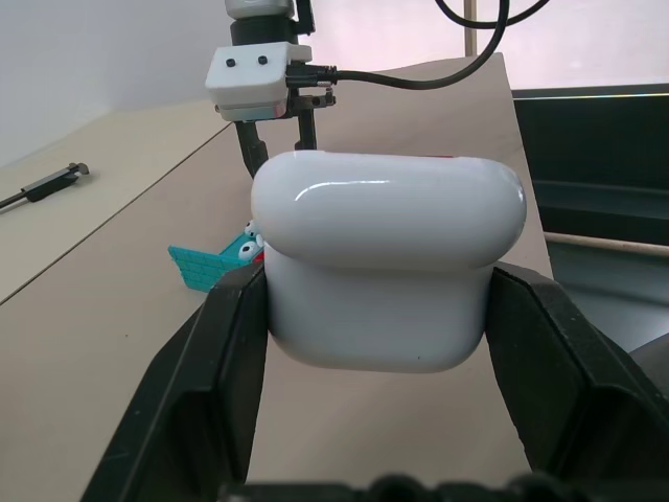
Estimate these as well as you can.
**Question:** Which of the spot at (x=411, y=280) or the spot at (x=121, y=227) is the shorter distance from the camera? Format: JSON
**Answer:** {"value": "spot at (x=411, y=280)"}

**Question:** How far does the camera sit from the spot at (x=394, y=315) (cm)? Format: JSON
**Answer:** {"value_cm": 8.8}

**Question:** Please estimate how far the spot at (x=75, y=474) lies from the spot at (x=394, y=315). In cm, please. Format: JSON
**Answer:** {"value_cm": 16.0}

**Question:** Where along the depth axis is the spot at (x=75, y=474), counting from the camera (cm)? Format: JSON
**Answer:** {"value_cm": 16.4}

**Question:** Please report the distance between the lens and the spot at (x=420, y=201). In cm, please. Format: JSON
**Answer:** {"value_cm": 7.2}

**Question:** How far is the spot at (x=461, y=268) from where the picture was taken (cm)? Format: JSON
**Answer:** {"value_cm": 7.8}

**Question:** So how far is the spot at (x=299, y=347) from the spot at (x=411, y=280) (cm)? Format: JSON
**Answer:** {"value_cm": 2.9}

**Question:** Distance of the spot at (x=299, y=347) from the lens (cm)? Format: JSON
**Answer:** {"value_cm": 9.2}

